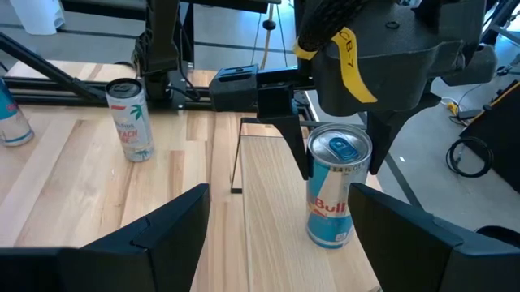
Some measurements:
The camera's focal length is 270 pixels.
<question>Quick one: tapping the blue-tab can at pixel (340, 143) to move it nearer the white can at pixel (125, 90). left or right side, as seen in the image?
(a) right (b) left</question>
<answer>a</answer>
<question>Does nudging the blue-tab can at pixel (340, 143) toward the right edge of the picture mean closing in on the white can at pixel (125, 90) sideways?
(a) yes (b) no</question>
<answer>b</answer>
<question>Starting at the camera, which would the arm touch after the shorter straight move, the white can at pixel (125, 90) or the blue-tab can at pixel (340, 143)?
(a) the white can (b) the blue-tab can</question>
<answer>b</answer>
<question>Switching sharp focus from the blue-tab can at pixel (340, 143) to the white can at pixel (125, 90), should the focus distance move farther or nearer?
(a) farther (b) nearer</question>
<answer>a</answer>
